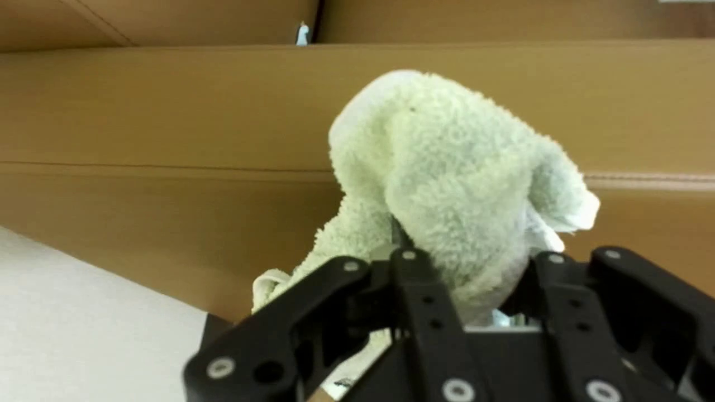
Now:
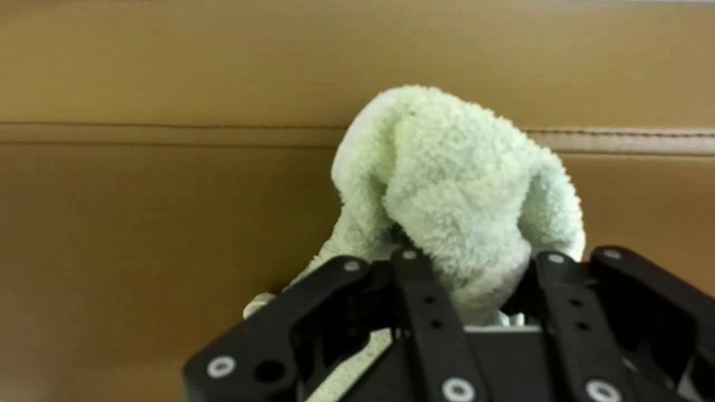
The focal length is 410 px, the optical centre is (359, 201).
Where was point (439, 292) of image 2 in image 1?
on the gripper
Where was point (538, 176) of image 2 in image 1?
moved
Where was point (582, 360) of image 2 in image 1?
on the gripper
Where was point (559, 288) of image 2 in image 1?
on the gripper
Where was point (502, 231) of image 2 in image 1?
moved
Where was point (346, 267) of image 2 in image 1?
on the gripper
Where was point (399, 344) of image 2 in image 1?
on the gripper
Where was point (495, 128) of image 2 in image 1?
moved
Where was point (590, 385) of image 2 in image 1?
on the gripper
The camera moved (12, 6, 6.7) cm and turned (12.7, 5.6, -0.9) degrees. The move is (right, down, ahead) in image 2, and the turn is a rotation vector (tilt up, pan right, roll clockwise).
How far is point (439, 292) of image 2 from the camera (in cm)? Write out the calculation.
Same point in image 1: it moves with the camera, so can't triangulate
Depth ≈ 10.1 cm
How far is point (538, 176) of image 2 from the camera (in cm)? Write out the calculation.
Same point in image 1: it moved, so can't triangulate
Depth ≈ 13.0 cm
